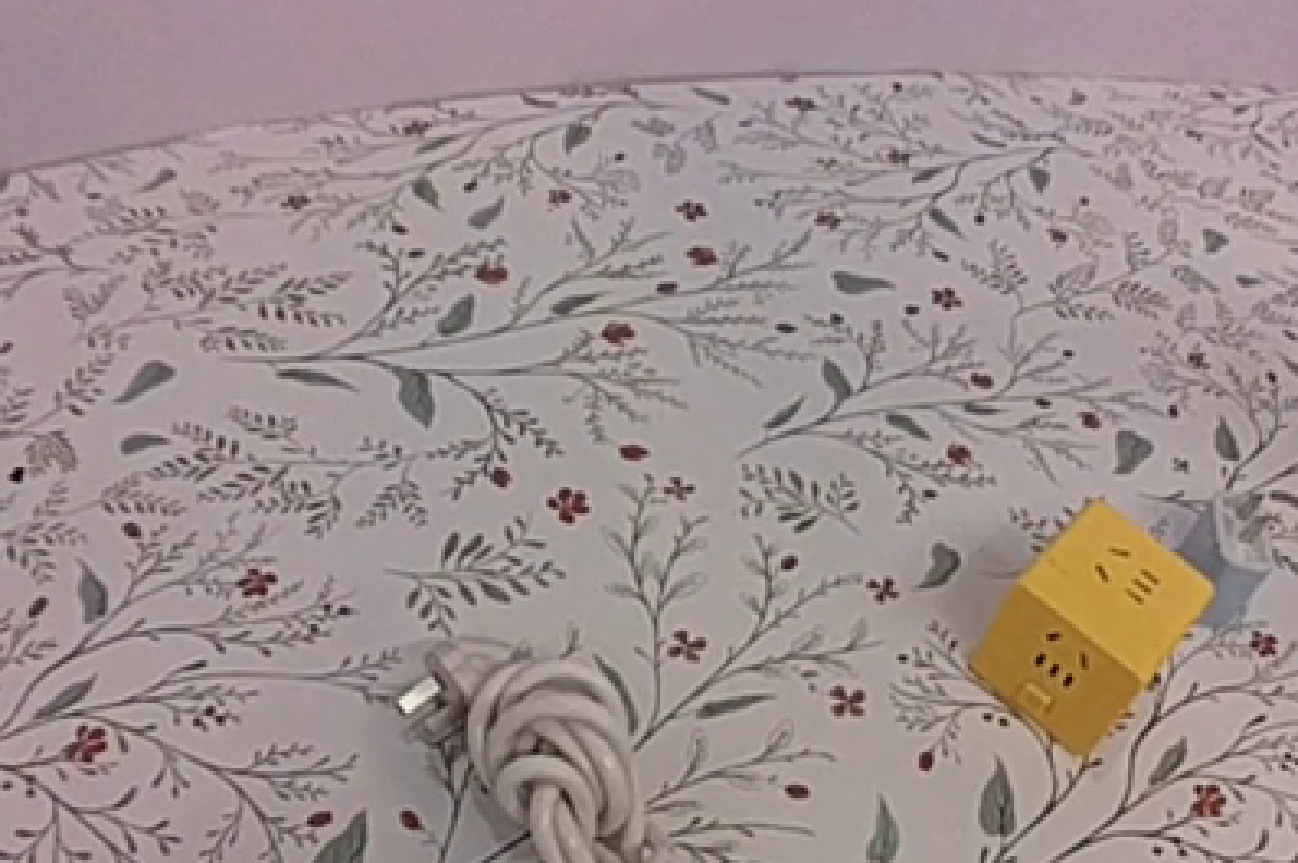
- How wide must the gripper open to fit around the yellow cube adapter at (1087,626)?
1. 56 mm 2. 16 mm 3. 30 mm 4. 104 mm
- 1.
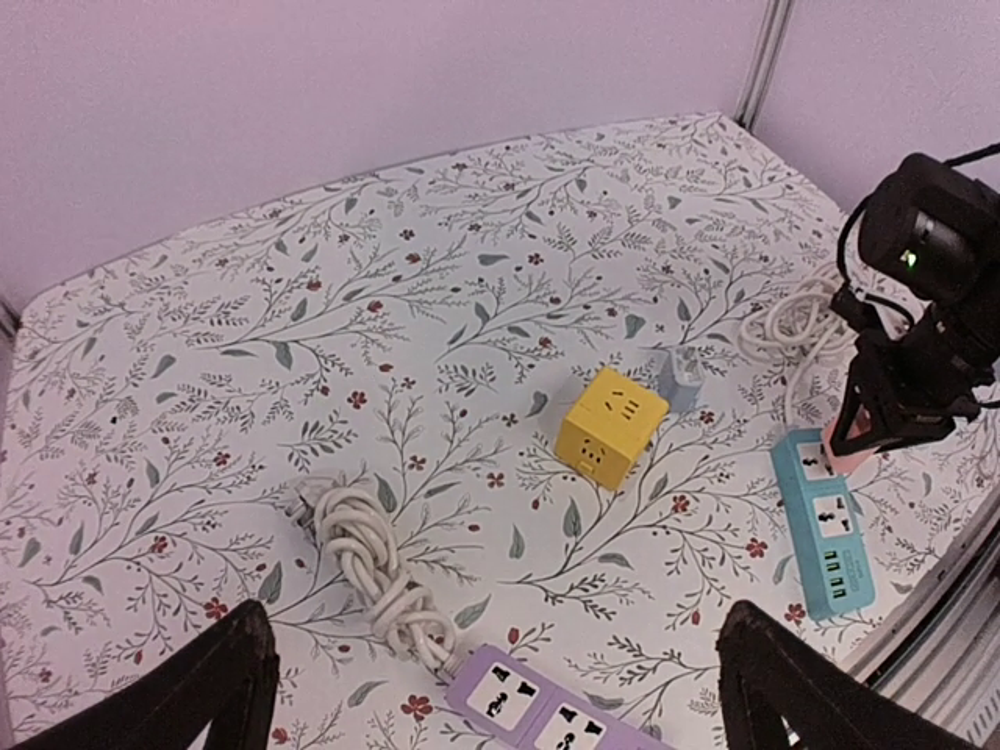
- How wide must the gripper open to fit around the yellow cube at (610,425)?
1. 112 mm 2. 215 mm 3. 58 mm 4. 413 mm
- 3.
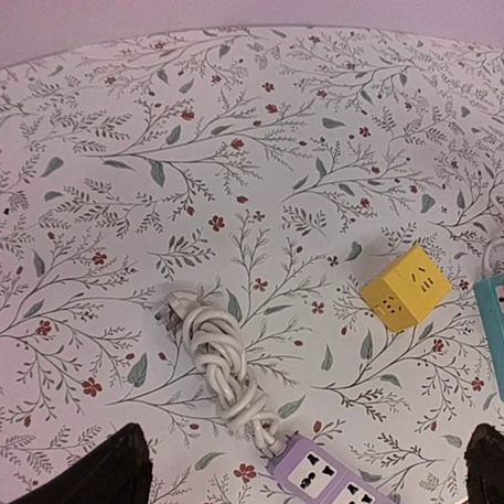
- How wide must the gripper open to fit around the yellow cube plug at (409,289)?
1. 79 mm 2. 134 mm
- 1.
